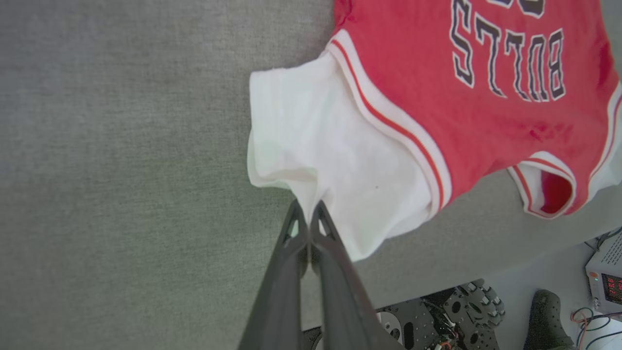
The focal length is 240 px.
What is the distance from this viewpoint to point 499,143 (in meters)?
0.180

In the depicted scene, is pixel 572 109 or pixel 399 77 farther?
pixel 572 109

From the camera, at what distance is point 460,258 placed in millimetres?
214

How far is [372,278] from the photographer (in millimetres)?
191

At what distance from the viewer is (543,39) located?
0.693 feet

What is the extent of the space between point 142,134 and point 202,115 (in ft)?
0.115

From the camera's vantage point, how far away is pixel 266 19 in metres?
0.151

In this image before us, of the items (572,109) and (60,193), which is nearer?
(60,193)

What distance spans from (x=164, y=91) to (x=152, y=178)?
0.051 meters

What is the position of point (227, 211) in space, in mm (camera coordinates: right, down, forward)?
(-53, 28, 154)

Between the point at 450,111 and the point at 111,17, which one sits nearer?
the point at 111,17

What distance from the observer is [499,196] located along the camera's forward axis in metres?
0.223

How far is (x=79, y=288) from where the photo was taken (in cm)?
13.6

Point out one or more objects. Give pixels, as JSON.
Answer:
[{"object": "dark shoe", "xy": [546, 321]}]

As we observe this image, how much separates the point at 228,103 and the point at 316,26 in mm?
79

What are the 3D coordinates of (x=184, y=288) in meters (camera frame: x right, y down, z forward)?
(-0.081, 0.077, 0.153)

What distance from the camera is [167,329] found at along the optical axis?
15.3cm

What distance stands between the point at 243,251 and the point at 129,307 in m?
0.077
